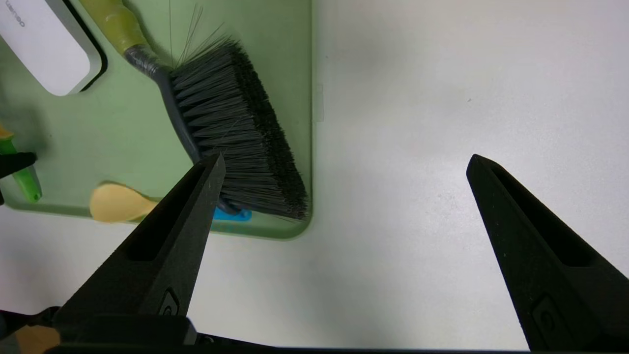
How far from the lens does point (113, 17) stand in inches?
9.93

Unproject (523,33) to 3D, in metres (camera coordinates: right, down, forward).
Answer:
(0.151, -0.109, 0.233)

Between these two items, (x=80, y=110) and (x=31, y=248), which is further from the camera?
(x=31, y=248)

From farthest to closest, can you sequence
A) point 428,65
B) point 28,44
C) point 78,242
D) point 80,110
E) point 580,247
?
point 78,242
point 80,110
point 28,44
point 428,65
point 580,247

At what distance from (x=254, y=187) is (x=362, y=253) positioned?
0.405ft

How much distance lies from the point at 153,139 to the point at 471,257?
316 mm

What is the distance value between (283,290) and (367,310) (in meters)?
0.087

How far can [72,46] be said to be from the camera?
276 millimetres

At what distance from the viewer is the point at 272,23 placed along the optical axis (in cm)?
26.2

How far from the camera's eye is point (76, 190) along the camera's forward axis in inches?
13.71

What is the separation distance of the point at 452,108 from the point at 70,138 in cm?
37.5

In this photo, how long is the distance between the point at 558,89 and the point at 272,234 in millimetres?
264

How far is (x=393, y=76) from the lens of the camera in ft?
0.843

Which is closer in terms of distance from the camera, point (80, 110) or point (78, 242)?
point (80, 110)

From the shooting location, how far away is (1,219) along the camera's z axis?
38.5 centimetres

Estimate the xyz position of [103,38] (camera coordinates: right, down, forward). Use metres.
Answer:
(-0.199, -0.133, 0.295)

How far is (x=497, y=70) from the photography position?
0.241 meters

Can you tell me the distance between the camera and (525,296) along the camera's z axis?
0.090 metres

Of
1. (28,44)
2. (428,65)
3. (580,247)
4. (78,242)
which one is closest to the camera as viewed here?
(580,247)

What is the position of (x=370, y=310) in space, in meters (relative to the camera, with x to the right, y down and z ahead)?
(0.052, 0.127, 0.313)

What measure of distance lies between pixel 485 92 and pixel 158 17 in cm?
28.3

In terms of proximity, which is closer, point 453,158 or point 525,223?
point 525,223

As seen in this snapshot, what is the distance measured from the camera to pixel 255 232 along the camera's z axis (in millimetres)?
314
